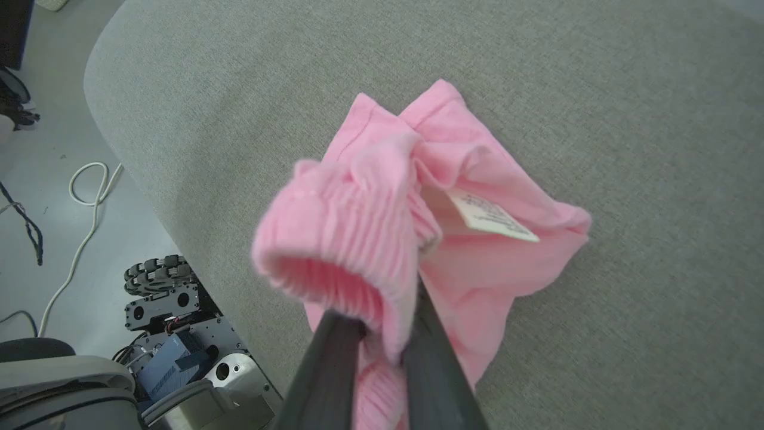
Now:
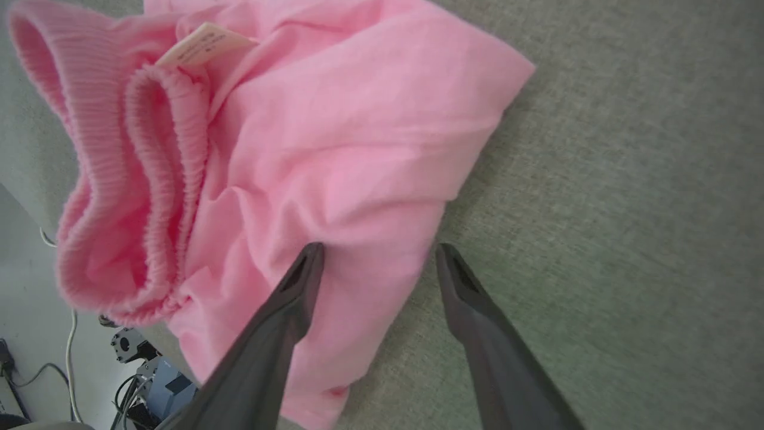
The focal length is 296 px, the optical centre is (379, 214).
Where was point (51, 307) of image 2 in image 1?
[50, 256]
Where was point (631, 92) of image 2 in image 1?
[624, 248]
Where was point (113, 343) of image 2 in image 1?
[127, 308]
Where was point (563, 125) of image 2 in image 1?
[587, 254]
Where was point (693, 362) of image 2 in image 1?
[633, 399]
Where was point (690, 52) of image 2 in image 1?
[657, 237]
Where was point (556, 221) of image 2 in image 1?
[574, 303]
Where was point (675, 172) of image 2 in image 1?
[638, 294]
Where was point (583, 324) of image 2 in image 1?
[577, 364]
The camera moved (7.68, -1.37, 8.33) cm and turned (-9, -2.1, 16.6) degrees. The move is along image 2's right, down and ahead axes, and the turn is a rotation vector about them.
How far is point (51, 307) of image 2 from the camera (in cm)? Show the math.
Match in image 1: (50, 256)
Lens distortion: too large to triangulate
Estimated depth: about 86.3 cm
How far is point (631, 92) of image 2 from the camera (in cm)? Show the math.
Match in image 1: (624, 248)
Lens distortion: too large to triangulate
Estimated depth: about 9.2 cm
